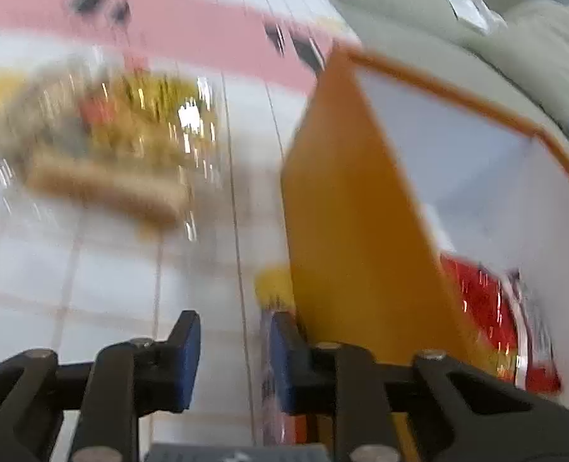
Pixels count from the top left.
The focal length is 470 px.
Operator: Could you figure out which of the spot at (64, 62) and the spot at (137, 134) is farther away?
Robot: spot at (64, 62)
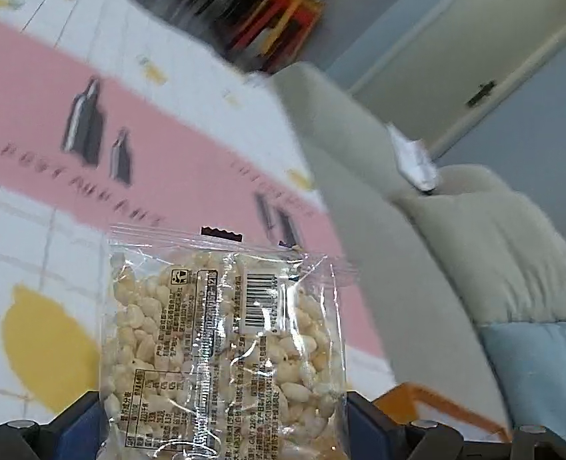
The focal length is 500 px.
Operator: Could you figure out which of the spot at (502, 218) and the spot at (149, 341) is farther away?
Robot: spot at (502, 218)
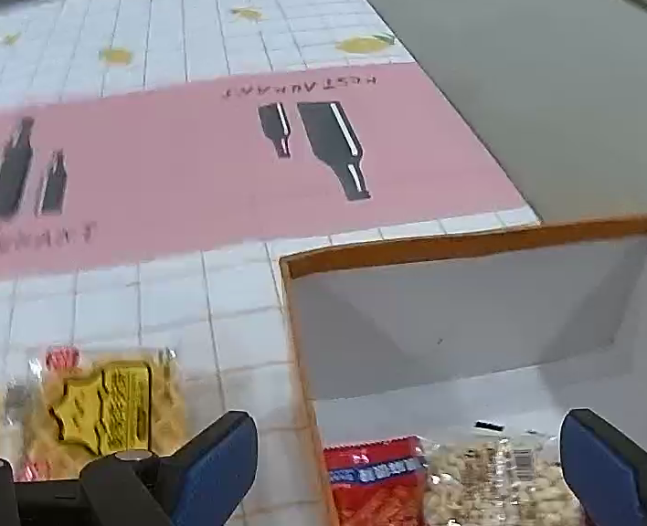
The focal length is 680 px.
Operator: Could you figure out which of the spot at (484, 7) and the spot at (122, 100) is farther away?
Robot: spot at (484, 7)
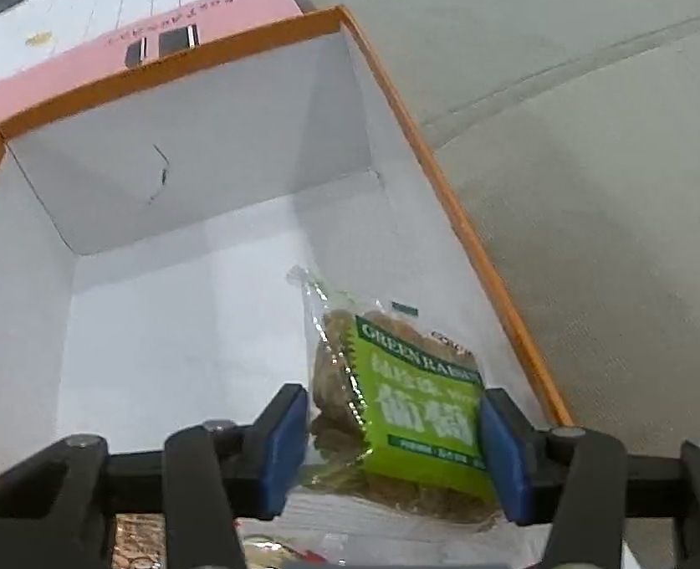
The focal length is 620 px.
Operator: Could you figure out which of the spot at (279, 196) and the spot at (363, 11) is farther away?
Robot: spot at (363, 11)
